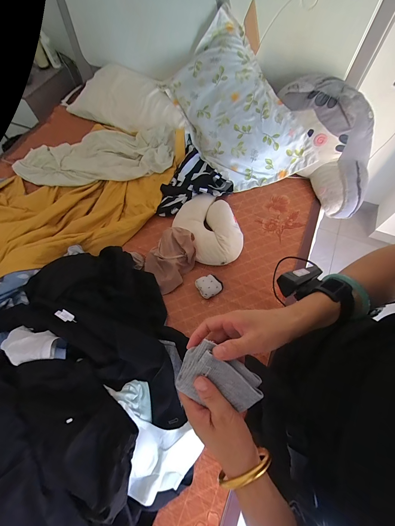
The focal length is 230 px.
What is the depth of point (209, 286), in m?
0.812
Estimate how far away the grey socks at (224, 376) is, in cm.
26.7
